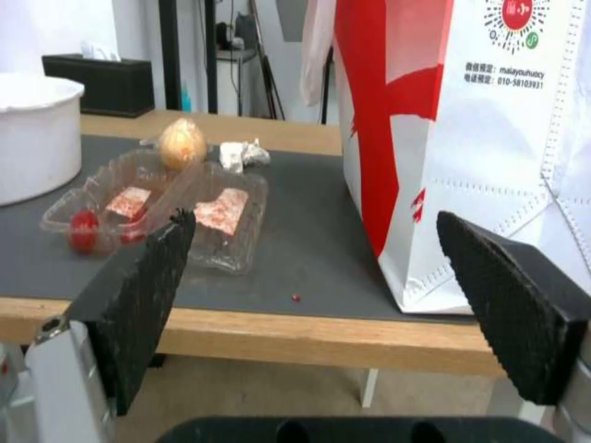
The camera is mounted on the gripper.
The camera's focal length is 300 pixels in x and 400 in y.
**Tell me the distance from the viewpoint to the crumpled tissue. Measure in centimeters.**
51.4

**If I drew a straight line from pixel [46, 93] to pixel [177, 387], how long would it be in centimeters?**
82.1

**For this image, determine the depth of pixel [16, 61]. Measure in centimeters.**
79.9

